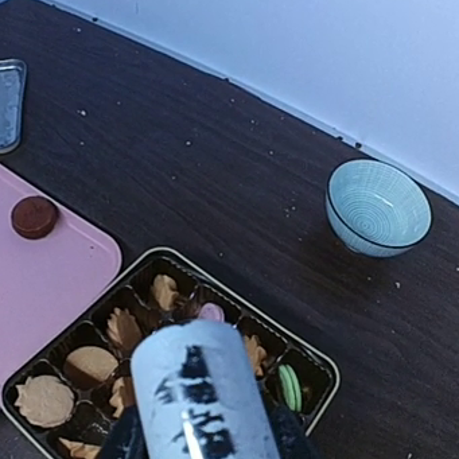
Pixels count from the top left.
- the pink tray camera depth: 38.9cm
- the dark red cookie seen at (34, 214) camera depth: 41.7cm
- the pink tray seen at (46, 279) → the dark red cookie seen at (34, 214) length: 6.6cm
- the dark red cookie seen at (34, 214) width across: 4.5cm
